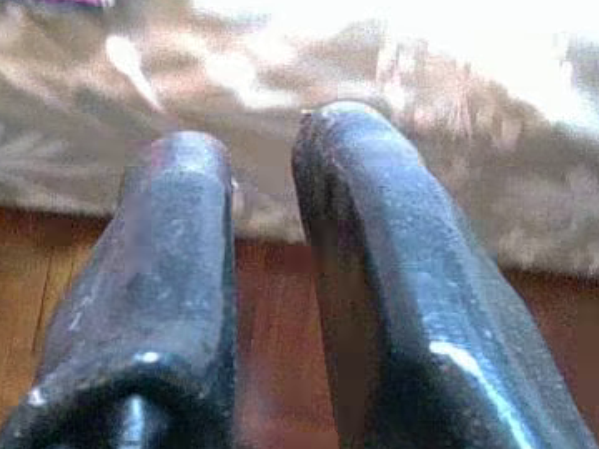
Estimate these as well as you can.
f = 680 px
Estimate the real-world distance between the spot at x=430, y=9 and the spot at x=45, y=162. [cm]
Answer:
About 27.3cm.
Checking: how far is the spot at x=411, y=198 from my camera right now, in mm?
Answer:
About 72mm.
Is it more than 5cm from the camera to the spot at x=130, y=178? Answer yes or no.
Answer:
Yes.
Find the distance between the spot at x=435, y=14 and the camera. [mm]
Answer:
About 321mm.
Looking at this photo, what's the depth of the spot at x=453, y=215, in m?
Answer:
About 0.073m.
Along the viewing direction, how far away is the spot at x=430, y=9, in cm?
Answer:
About 32.1cm.
